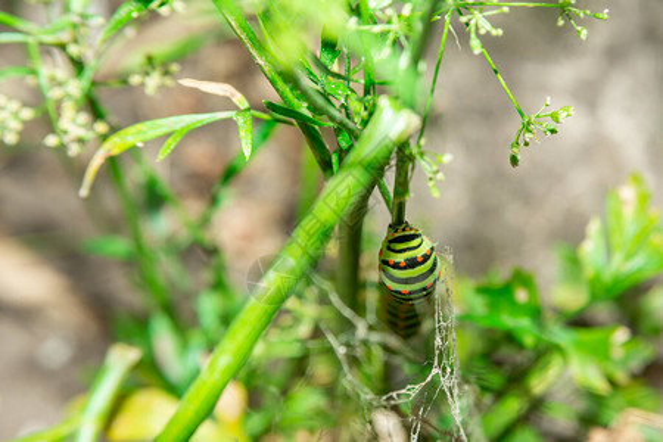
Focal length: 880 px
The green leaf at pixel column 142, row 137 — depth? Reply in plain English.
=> About 12.1 centimetres.
